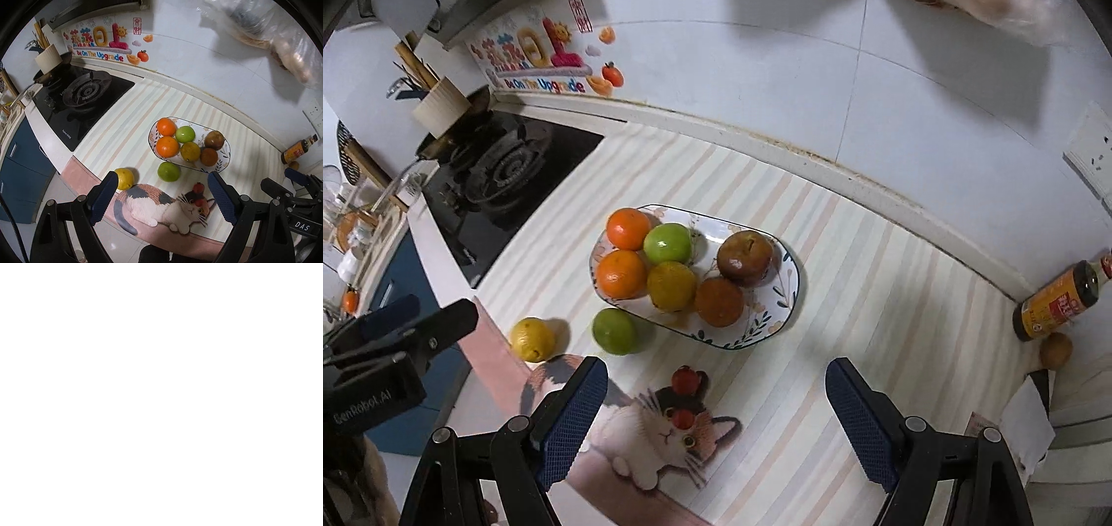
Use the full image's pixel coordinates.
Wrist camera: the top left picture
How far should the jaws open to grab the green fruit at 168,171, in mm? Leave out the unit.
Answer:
64
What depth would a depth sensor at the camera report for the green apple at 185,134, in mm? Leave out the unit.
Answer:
360
